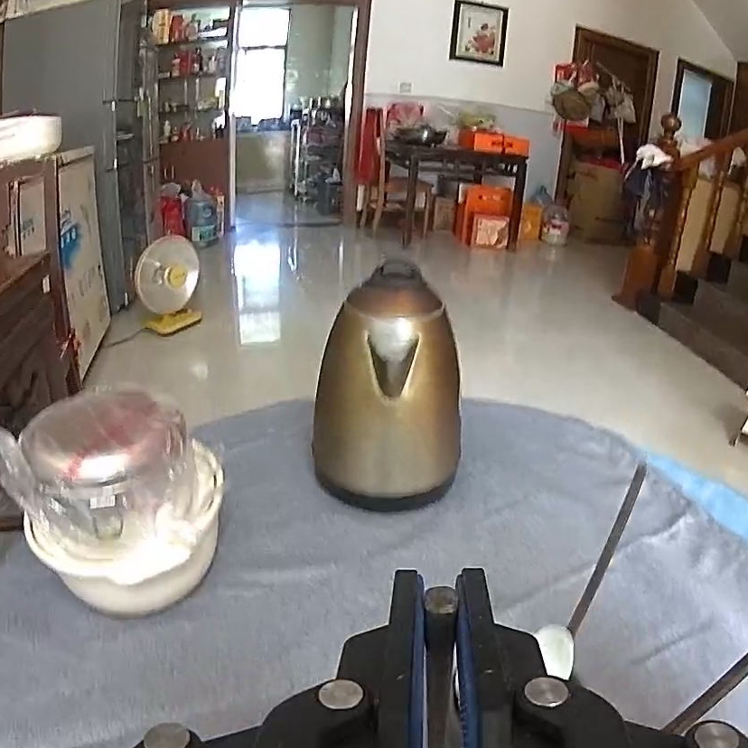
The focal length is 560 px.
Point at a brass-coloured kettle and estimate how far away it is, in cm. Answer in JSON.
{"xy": [388, 391], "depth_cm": 48.9}
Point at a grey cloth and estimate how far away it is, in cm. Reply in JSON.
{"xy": [67, 685], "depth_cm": 33.7}
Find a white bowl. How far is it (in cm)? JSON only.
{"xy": [167, 566], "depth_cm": 36.2}
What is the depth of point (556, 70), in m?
3.998
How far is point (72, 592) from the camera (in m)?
0.414
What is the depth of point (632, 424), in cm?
198.1
